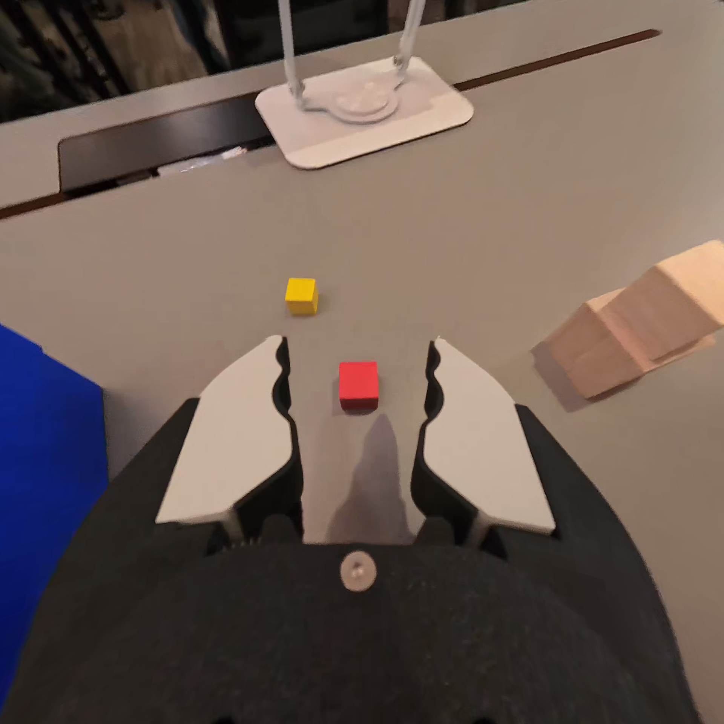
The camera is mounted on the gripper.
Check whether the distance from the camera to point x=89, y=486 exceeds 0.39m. No
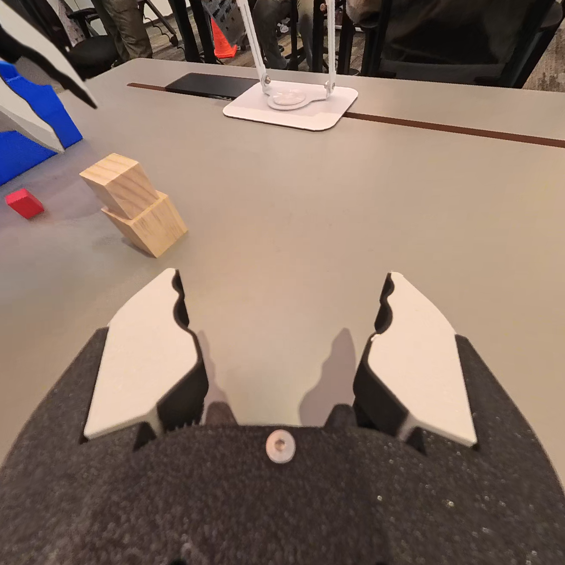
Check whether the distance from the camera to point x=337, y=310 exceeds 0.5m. No
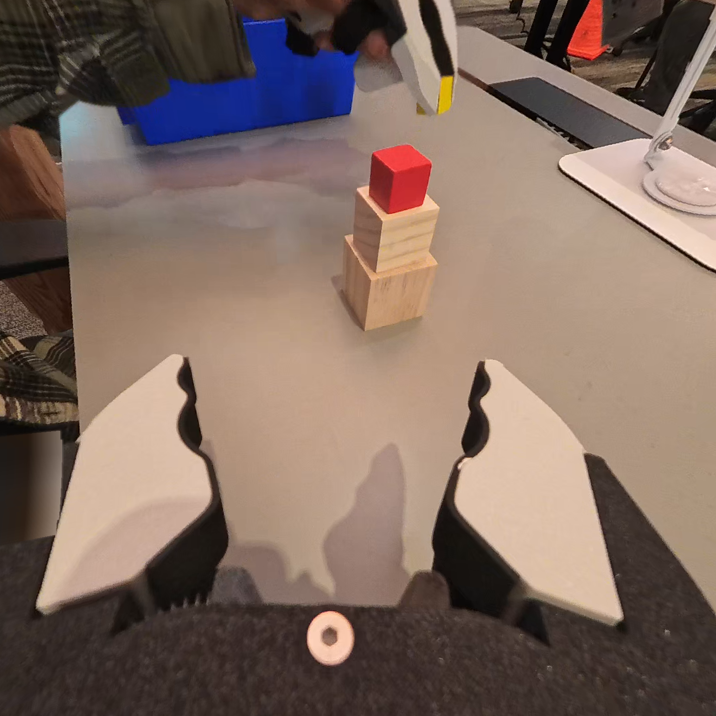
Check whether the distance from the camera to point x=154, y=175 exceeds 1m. No
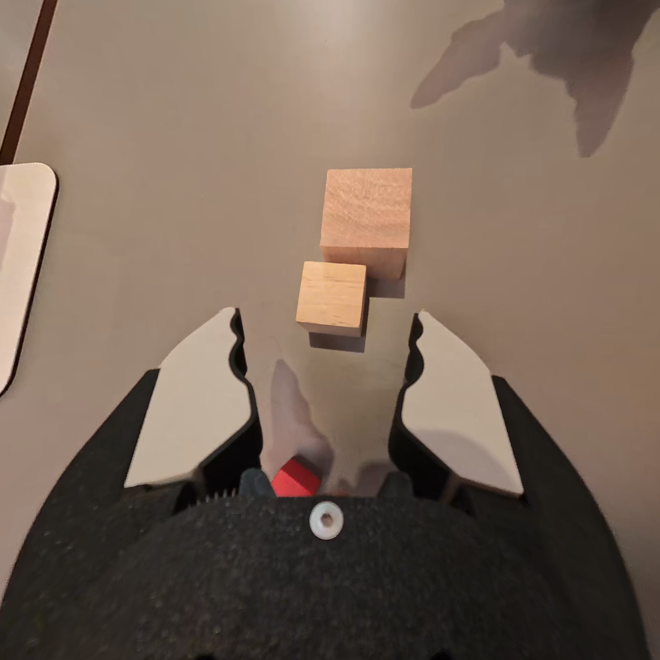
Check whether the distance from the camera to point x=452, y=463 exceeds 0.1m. No
